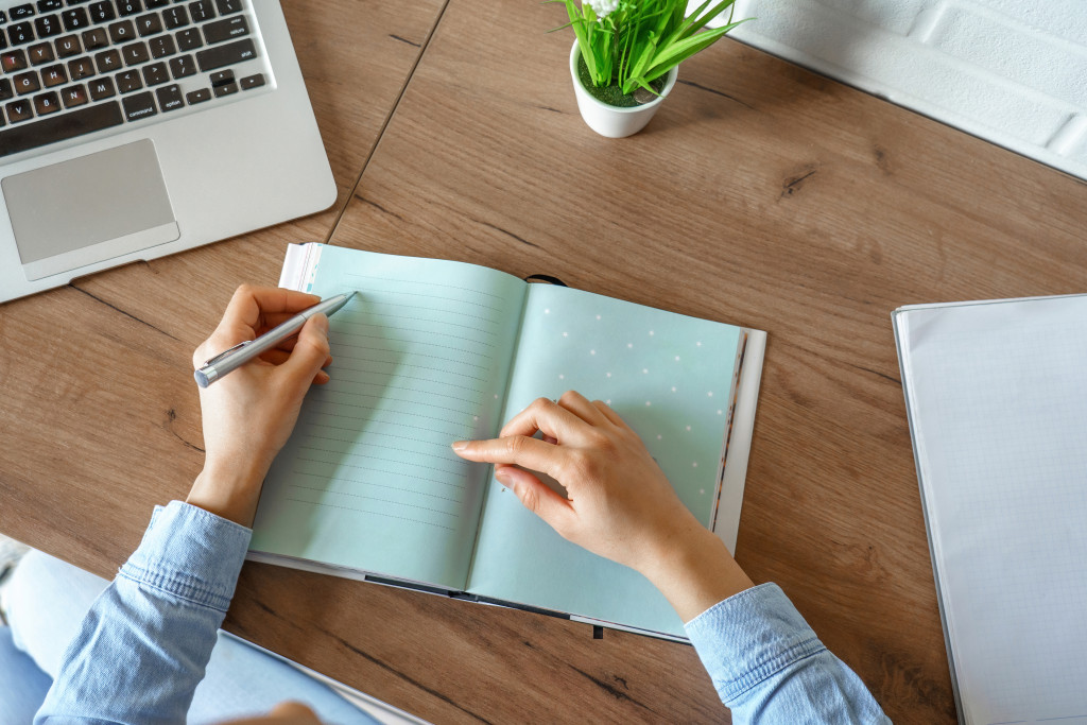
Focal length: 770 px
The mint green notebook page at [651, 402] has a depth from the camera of 53.5 centimeters.
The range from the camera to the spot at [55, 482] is 52.8 centimeters.
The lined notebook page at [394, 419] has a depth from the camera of 52.0 centimeters.
